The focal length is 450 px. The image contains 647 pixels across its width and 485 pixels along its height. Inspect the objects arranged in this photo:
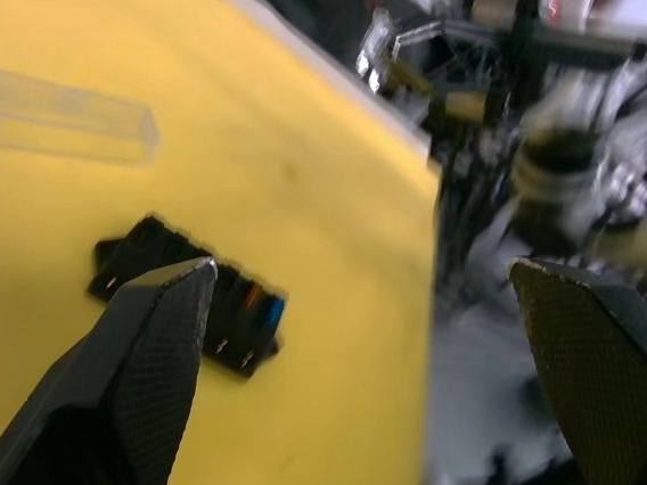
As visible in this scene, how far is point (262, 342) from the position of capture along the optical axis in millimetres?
223

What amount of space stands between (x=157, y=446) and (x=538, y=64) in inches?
9.20

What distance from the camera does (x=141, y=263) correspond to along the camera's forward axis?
0.21m

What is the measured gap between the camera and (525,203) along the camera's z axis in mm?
359

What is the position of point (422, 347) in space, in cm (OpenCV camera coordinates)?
(8.0, 8.6, 36.7)

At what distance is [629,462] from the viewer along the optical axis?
6.5 centimetres

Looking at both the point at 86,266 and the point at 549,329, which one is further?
the point at 86,266

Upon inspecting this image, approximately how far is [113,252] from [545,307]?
0.611 feet

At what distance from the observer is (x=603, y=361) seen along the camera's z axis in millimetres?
70

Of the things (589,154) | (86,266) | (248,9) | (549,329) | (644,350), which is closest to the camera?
(644,350)

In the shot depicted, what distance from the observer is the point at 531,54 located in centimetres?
21.8

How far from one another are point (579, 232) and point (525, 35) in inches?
7.74

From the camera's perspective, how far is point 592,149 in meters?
0.32

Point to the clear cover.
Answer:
(65, 132)

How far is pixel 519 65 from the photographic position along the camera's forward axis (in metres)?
0.22

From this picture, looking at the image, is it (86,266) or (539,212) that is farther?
(539,212)

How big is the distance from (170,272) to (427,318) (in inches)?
13.61

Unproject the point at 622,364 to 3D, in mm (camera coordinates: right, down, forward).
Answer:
(44, 18, 65)
